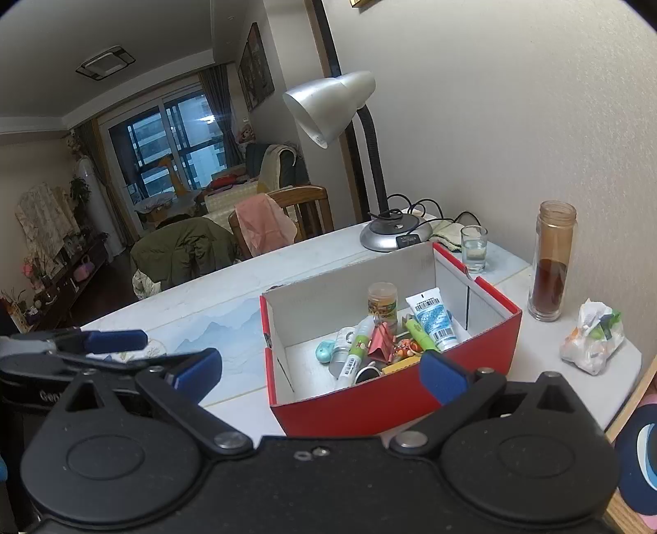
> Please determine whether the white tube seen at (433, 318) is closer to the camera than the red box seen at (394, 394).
no
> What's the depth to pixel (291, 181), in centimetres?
224
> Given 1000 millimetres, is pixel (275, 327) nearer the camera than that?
yes
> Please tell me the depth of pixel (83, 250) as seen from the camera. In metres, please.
3.34
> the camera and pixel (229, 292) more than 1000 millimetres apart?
no
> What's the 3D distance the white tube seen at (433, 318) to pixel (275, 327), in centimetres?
24
